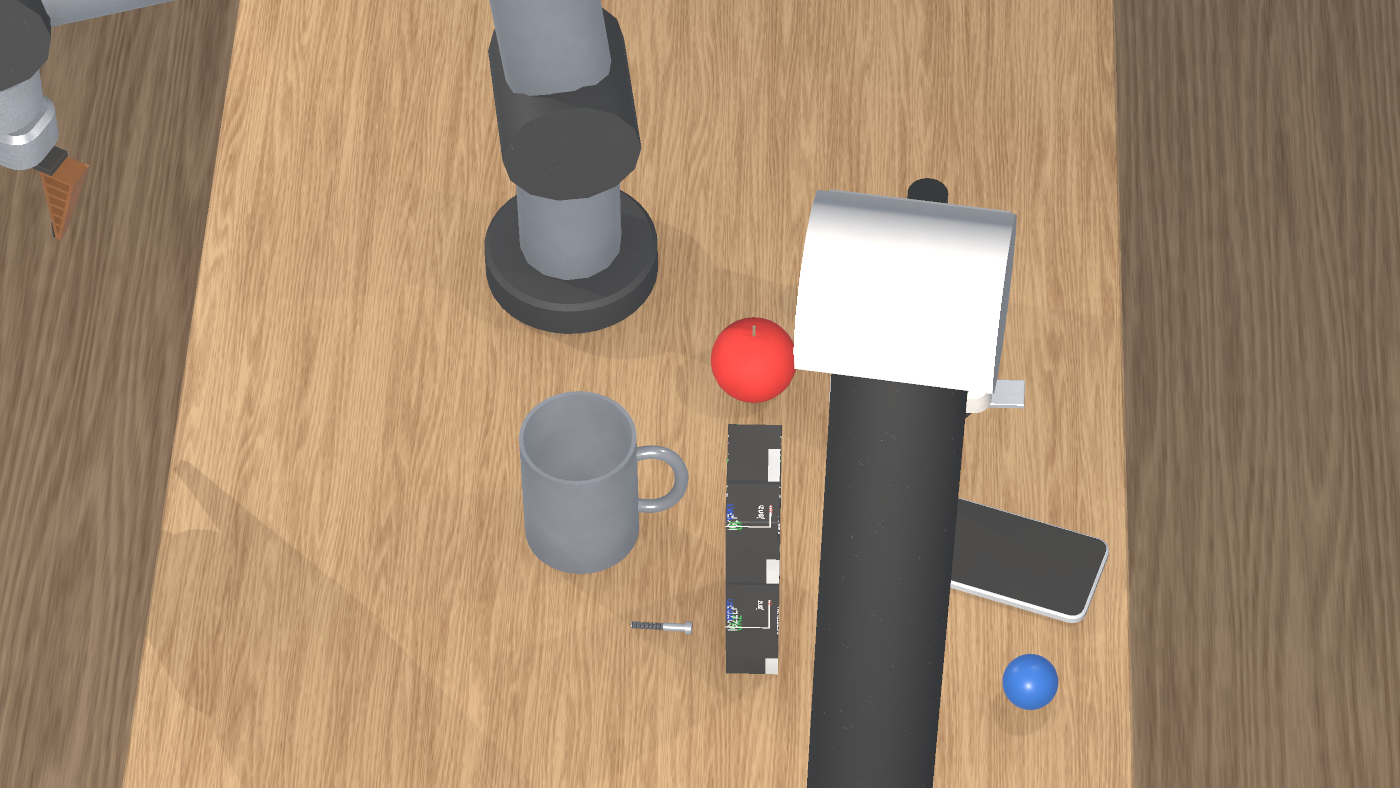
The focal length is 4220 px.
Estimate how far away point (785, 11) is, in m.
3.424
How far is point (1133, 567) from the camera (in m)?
3.857
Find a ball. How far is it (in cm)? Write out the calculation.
Position in the image: (1030, 681)
Edge pixels: (1002, 682), (1057, 682)
Span in the image = 1057 - 1002 = 55 px
Real span ~ 3.9 cm
Depth = focal length * real span / span in the image = 4220 * 3.9 / 55 = 299.2 cm
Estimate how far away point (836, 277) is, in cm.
225.0
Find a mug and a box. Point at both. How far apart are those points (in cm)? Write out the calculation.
Mug: at (586, 481), depth ~ 299.5 cm
Box: at (753, 548), depth ~ 290.3 cm
Gap across the image ~ 12.5 cm
Depth gap = 299.5 - 290.3 = 9.2 cm
Distance = sqrt(gap across the image**2 + depth gap**2) = sqrt(12.5**2 + 9.2**2) = 15.5 cm
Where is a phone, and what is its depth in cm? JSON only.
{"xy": [1025, 562], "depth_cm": 307.3}
